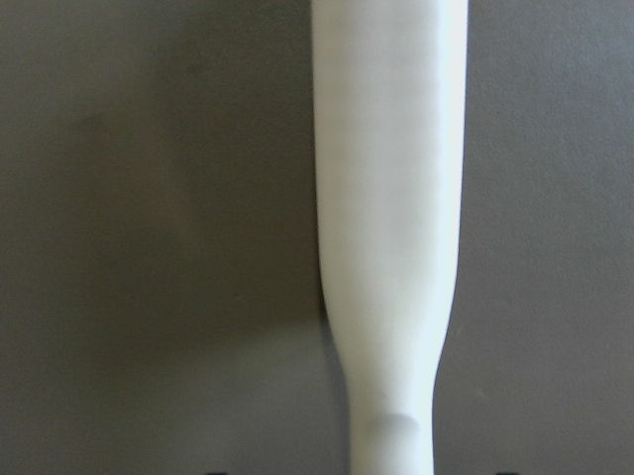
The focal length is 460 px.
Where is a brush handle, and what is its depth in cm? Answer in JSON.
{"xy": [388, 58], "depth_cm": 13.4}
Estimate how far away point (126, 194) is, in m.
0.187
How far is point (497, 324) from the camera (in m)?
0.189
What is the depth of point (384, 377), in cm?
14.6
